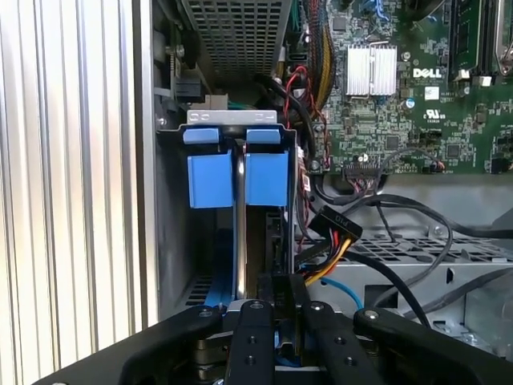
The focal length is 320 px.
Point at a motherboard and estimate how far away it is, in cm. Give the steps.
Location: (447, 115)
Endpoints: (412, 22), (412, 172)
Span in the image = 172 - 22 = 150 px
Physical span ~ 13.5 cm
Distance from the camera = focal length * physical span / span in the image = 320 * 13.5 / 150 = 28.8 cm
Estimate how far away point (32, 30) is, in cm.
30.1
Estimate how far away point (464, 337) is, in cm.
21.1
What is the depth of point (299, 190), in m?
0.234
